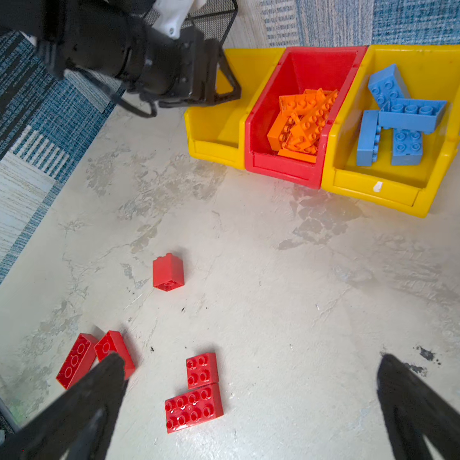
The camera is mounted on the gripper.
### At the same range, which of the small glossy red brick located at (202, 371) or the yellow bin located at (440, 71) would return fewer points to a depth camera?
the small glossy red brick

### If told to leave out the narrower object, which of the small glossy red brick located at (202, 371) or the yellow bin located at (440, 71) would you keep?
the yellow bin

